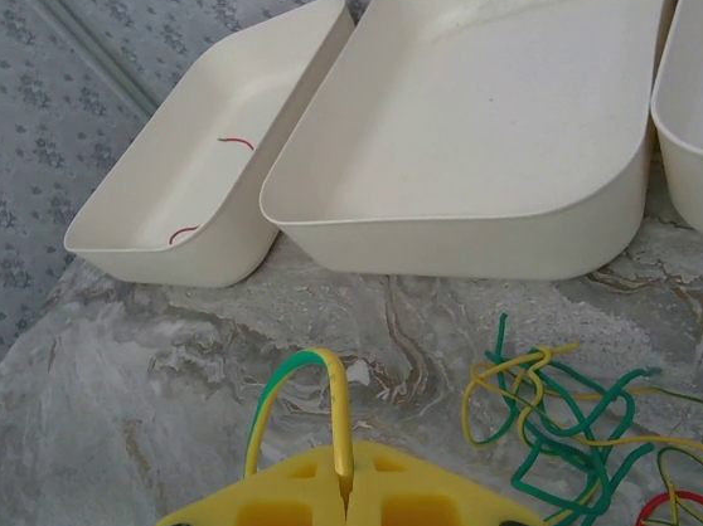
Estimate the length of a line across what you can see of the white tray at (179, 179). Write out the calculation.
Actual span ≈ 35.7 cm
Edges: (136, 281), (345, 7)
Span in pixels = sqrt((345 - 136)^2 + (281 - 7)^2) = 345 px
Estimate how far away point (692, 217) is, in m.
0.251
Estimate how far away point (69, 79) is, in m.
0.746
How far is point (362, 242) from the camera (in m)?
0.319
